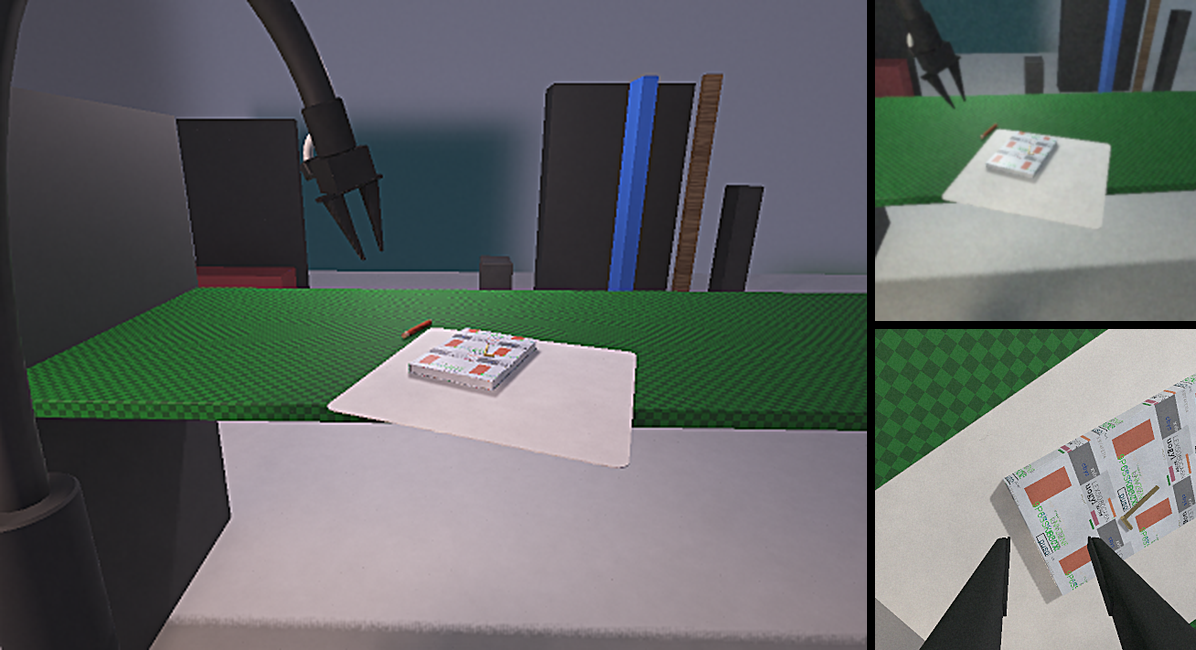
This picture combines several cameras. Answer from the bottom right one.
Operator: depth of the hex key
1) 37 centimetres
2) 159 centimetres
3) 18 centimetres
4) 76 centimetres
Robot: 1
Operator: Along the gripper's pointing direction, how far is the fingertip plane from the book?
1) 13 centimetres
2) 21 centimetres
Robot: 2
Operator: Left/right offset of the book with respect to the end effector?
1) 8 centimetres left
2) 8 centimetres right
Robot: 2
